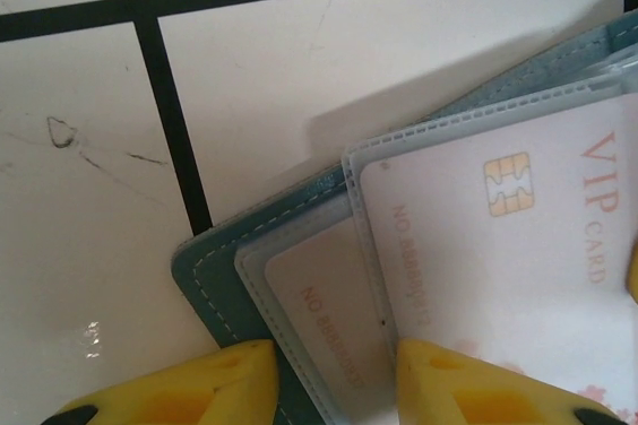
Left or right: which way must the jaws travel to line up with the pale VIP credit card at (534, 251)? For the pale VIP credit card at (534, 251), it's right.
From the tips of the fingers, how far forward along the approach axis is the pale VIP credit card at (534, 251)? Approx. 0.6 cm.
